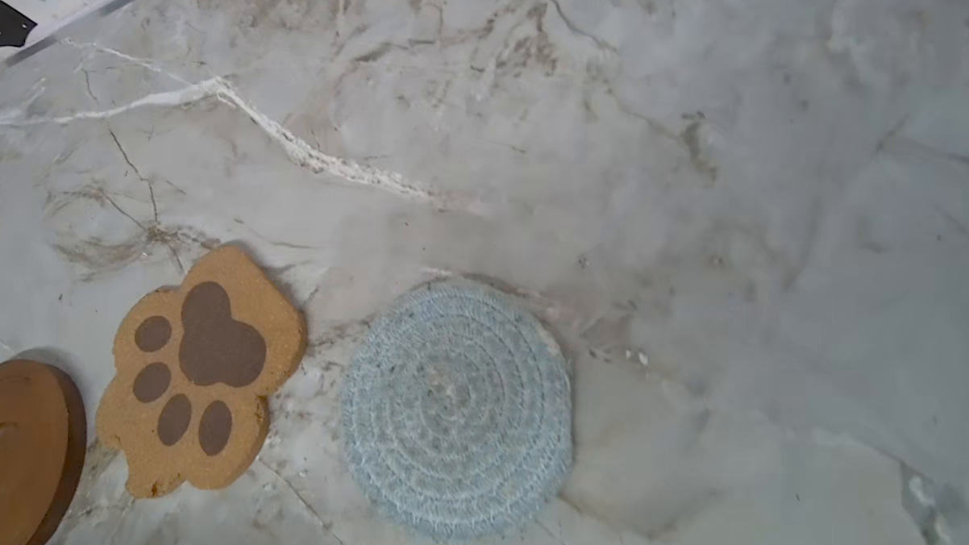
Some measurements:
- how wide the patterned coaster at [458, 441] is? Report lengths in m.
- Best guess: 0.102 metres.
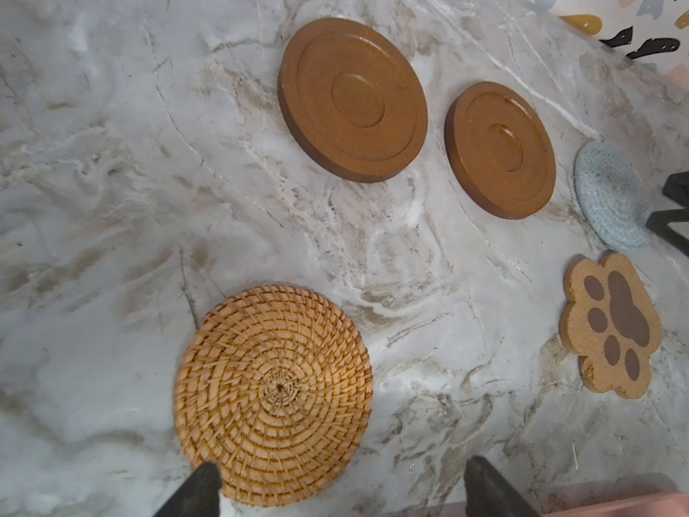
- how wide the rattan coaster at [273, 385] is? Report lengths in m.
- Best guess: 0.104 metres.
